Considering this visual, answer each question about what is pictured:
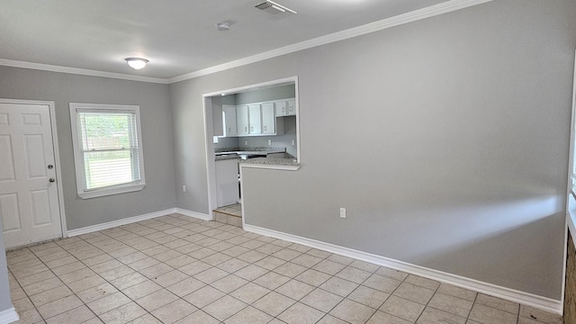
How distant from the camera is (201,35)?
316cm

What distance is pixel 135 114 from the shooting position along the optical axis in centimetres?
513

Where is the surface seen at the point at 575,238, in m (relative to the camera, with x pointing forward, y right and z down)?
(1.71, 1.65, 0.44)

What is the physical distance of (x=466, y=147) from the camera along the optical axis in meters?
2.57

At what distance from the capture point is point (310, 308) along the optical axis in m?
2.45

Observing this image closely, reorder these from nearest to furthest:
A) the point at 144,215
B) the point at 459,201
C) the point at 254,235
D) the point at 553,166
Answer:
the point at 553,166 → the point at 459,201 → the point at 254,235 → the point at 144,215

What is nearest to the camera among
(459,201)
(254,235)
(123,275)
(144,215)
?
(459,201)

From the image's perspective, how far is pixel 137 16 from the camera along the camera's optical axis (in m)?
2.62

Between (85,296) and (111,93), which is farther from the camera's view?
(111,93)

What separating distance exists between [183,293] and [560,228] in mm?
3129

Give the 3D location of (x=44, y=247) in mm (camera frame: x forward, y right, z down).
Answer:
(4086, -3338, 1166)

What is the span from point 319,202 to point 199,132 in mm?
2608

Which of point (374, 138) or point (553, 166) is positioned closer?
point (553, 166)

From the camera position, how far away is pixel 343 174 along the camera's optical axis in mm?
3377

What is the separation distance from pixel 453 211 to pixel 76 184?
5.05 meters

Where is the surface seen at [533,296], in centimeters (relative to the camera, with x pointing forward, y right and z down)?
(236, 195, 107)

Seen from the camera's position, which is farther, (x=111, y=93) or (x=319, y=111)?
(x=111, y=93)

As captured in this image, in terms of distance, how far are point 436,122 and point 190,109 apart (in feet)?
13.1

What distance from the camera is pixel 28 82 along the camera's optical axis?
13.3ft

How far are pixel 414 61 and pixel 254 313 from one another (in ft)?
8.64

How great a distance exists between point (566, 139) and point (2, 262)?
4.45 metres

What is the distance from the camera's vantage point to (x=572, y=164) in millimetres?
2043

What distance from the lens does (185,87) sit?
5.24 meters
